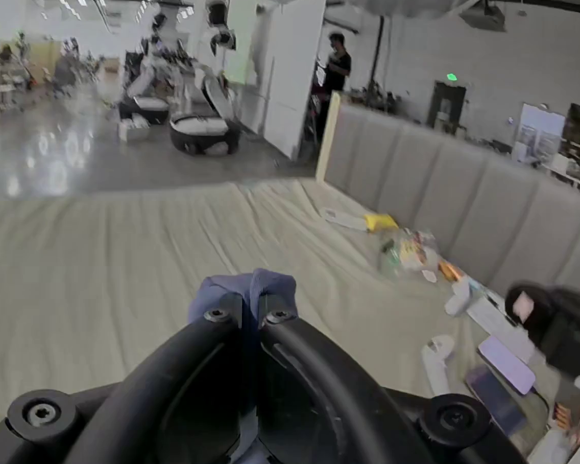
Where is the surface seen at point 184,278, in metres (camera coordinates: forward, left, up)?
(0.578, 0.214, -0.103)

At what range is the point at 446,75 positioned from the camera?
6.41 metres

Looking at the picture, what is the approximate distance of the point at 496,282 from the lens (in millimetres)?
706

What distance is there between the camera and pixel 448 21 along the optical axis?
5.79m

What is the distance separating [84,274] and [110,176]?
1.84m

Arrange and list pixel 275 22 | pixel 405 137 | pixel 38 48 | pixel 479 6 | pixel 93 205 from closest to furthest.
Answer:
pixel 93 205
pixel 405 137
pixel 275 22
pixel 38 48
pixel 479 6

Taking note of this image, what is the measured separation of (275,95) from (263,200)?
2642mm

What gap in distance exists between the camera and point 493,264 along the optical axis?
70.7 centimetres

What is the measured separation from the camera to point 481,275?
743 mm

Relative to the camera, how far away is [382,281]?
70.2cm

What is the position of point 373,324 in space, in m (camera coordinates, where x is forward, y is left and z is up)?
(0.576, -0.172, -0.194)

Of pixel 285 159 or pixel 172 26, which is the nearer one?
pixel 285 159

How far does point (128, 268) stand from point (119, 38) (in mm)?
7255

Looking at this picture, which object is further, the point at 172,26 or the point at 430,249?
the point at 172,26

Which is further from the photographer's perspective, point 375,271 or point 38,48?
point 38,48

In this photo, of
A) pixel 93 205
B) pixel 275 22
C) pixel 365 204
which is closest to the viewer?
pixel 93 205

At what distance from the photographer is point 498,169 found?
661 mm

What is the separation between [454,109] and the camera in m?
6.49

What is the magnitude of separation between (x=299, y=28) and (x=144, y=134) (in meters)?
2.09

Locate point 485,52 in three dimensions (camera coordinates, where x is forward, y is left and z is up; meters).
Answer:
(5.382, -5.191, 4.114)

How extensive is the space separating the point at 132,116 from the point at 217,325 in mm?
3875

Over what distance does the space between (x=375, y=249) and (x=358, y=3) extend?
99.1 cm

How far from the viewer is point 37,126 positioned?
262.2 cm
